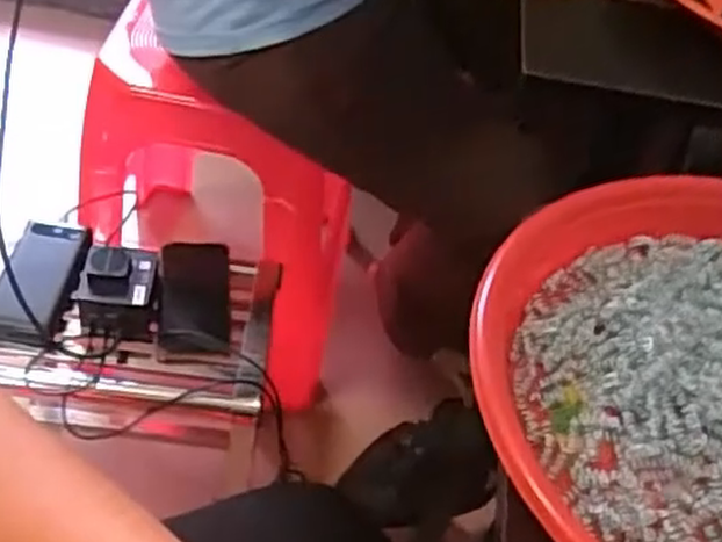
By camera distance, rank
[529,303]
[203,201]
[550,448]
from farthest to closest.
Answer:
[203,201], [529,303], [550,448]

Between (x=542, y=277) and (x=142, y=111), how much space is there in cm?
66.7

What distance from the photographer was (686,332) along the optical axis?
0.378 m

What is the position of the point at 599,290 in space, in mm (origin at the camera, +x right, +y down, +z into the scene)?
(102, 9, 398)

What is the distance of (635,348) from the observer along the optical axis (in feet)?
1.220

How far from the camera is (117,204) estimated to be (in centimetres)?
101.2

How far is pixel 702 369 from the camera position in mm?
365

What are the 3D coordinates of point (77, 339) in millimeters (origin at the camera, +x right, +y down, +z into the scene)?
(-285, 69, 869)

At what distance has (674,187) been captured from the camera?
0.427 meters

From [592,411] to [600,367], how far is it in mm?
22

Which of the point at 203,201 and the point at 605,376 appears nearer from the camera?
the point at 605,376

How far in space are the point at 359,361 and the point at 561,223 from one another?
90.3 cm

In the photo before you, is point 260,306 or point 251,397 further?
point 260,306

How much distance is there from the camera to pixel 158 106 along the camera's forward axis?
3.123ft

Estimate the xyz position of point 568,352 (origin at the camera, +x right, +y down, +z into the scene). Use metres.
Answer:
(0.084, 0.033, 0.374)

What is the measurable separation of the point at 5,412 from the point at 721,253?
31.6 centimetres

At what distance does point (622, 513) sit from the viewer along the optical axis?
32.4cm

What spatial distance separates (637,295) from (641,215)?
4.8cm

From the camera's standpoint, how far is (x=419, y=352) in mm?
1255

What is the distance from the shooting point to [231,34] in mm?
854

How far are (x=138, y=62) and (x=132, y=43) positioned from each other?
2.5cm

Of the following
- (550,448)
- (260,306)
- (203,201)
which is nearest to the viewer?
(550,448)

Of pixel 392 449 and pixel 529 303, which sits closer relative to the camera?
pixel 529 303
